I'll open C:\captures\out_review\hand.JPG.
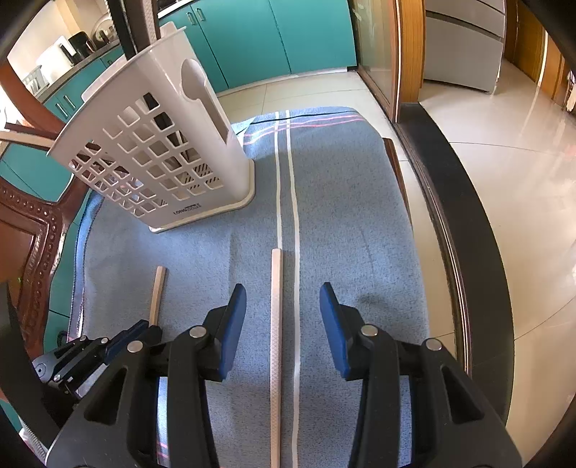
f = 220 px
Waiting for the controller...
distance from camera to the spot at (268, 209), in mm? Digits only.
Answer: 184
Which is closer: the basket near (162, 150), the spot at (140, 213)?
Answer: basket near (162, 150)
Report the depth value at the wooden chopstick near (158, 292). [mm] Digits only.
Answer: 179
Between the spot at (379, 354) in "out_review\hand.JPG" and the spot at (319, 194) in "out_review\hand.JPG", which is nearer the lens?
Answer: spot at (379, 354) in "out_review\hand.JPG"
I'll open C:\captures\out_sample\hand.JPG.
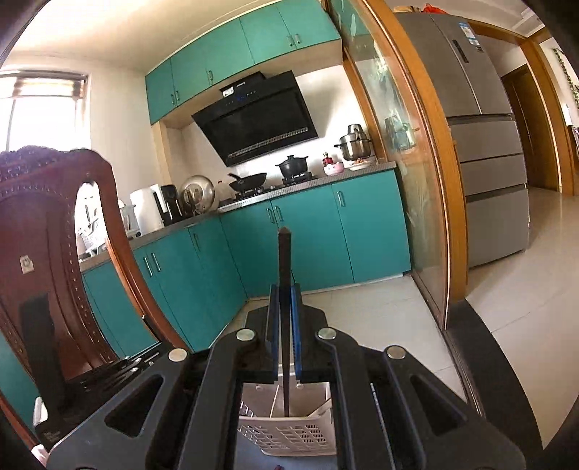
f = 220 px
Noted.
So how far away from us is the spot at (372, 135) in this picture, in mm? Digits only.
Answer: 1573
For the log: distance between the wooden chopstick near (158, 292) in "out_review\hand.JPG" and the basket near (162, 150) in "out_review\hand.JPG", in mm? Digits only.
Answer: 127
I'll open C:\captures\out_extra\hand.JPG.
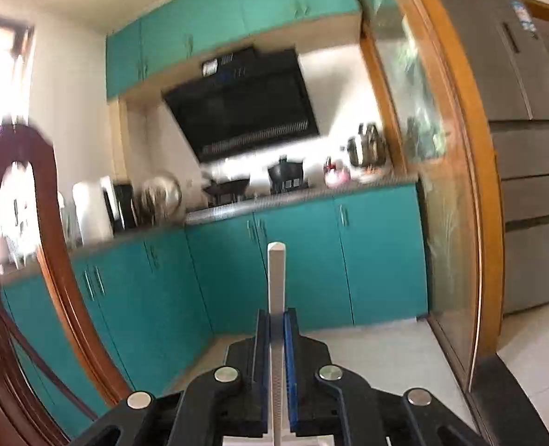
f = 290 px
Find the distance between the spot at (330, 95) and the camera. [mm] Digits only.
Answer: 1788
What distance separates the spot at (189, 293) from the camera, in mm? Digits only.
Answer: 1509
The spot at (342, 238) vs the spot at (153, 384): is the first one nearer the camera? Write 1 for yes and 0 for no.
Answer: 0
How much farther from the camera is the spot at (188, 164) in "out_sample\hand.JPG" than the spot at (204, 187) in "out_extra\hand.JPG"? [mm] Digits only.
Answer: 357
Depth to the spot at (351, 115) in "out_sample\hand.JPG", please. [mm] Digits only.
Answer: 1634
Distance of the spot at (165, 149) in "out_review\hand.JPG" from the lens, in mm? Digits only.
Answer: 133
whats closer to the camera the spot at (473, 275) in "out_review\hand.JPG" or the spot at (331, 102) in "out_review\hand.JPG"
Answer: spot at (473, 275) in "out_review\hand.JPG"
